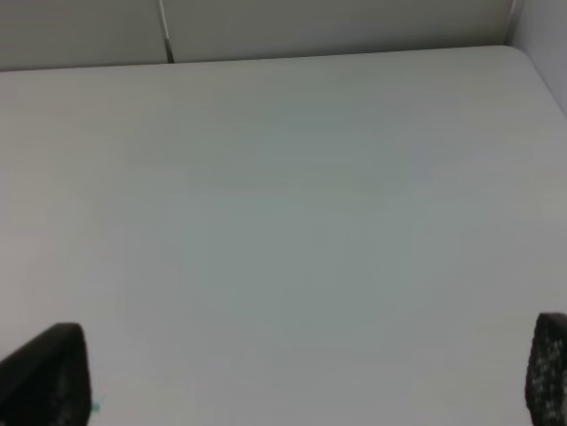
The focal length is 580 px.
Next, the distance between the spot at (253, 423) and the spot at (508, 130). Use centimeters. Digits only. 37
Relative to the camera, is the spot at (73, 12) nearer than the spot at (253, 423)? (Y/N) N
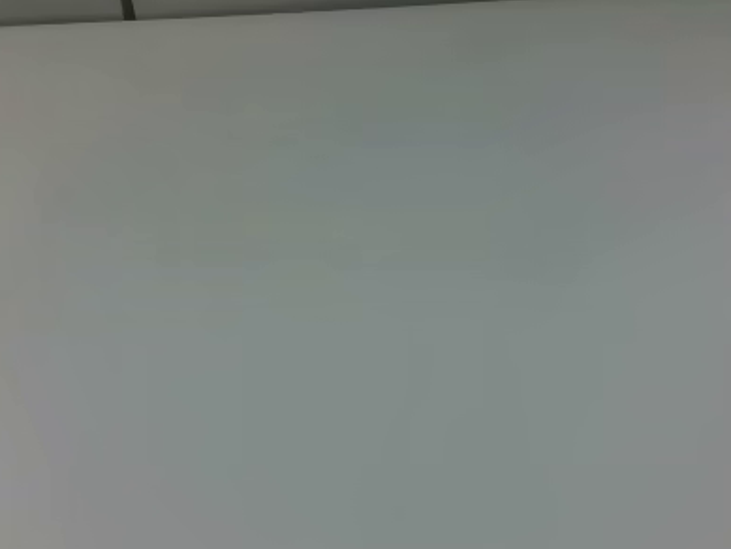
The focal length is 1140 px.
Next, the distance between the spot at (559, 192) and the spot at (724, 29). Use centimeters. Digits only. 17
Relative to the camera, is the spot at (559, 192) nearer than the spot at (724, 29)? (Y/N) Y
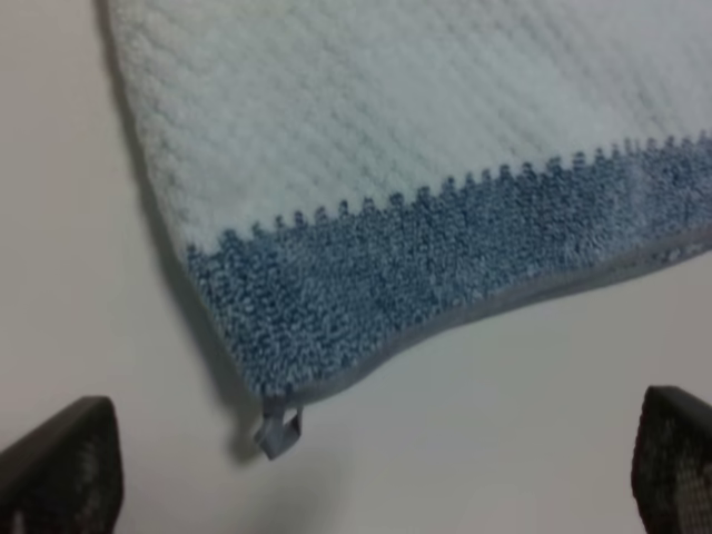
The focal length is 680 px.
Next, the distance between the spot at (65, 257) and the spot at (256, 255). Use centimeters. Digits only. 5
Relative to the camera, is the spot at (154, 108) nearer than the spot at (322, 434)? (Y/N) Y
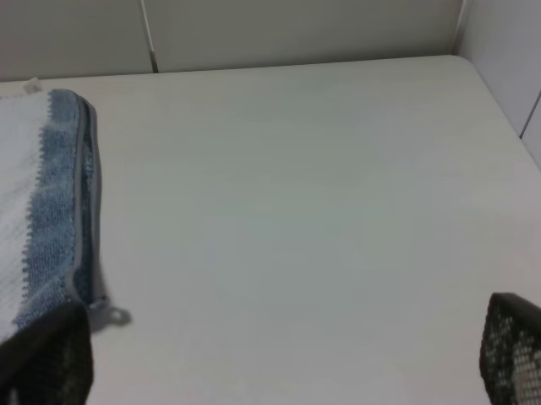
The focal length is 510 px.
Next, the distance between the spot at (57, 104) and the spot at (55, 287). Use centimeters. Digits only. 26
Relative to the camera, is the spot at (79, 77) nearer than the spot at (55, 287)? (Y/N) N
